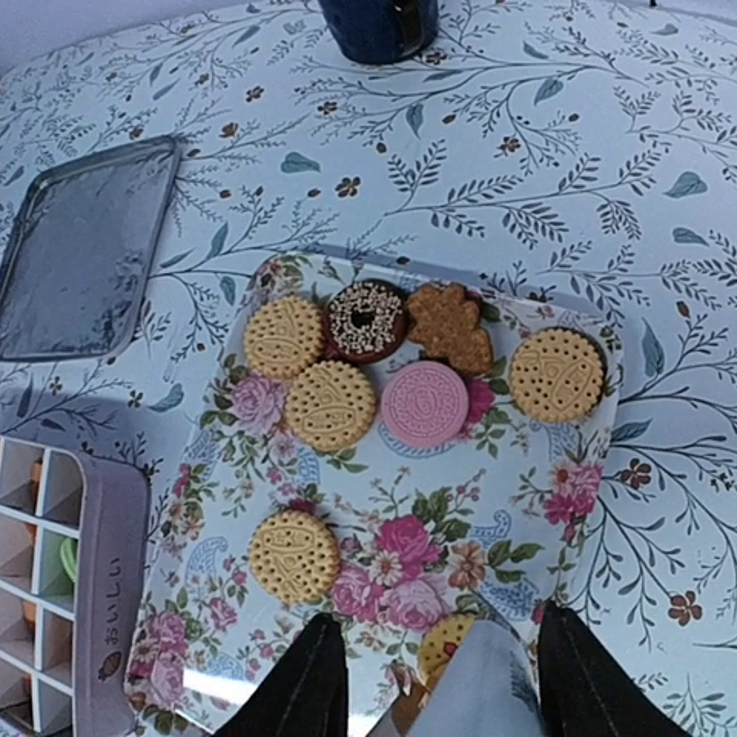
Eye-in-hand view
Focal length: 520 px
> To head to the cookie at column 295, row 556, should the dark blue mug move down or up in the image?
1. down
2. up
1
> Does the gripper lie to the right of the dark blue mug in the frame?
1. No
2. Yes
2
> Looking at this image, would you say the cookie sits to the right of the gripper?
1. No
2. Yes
1
